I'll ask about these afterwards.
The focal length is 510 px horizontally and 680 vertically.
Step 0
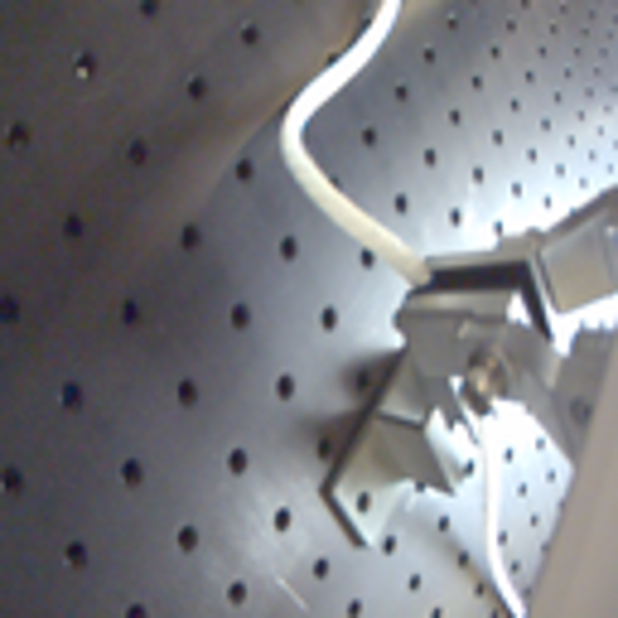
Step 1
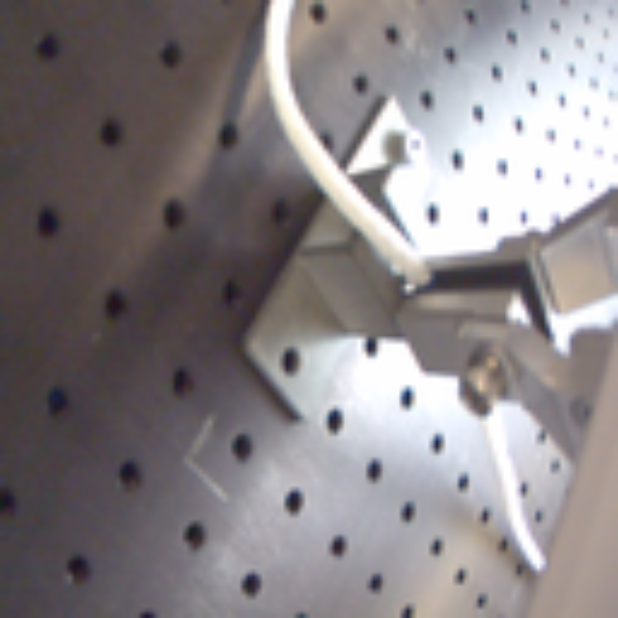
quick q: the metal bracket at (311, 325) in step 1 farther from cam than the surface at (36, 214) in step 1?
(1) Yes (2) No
1
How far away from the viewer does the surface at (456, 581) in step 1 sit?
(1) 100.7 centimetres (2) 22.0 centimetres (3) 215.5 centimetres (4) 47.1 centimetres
2
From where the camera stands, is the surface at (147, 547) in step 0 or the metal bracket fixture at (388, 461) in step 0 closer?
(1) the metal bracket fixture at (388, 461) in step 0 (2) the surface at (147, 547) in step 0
2
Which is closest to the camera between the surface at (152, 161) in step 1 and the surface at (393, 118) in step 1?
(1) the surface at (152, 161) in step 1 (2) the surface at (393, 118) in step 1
1
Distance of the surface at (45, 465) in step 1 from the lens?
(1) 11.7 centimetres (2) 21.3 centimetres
1
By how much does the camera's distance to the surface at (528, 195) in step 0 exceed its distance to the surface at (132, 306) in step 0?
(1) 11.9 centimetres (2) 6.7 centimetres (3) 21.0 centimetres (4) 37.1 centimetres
1
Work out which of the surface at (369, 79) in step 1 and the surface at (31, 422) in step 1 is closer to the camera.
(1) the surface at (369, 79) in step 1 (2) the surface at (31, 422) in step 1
2
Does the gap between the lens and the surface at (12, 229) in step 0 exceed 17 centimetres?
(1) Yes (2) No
2
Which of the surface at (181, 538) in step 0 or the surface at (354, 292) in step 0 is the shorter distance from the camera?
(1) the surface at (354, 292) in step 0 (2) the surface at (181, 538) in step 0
2
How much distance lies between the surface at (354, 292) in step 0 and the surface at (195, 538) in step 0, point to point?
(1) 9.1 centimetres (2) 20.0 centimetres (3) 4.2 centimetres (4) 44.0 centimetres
1
